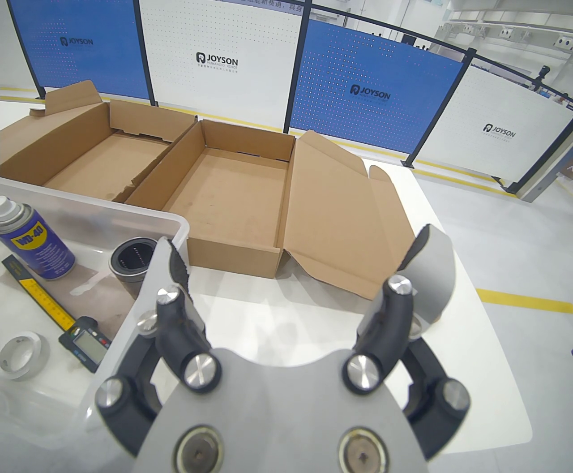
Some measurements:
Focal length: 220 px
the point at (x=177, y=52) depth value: 192.7 cm
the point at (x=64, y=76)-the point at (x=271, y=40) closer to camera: the point at (x=271, y=40)
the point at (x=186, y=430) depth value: 4.8 cm
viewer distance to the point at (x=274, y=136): 47.4 cm
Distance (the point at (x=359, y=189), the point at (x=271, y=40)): 208.8 cm
